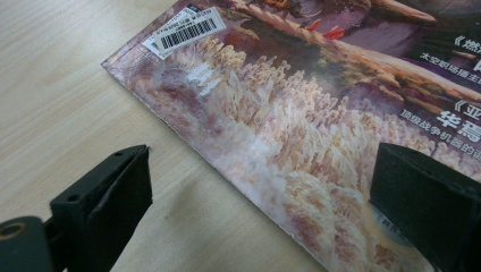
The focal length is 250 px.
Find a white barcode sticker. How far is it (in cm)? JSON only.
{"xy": [194, 27], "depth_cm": 15.1}
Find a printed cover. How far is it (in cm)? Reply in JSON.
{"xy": [325, 77], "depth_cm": 11.2}
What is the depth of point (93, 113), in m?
0.136
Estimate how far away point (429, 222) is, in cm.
6.6
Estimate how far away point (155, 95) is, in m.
0.136
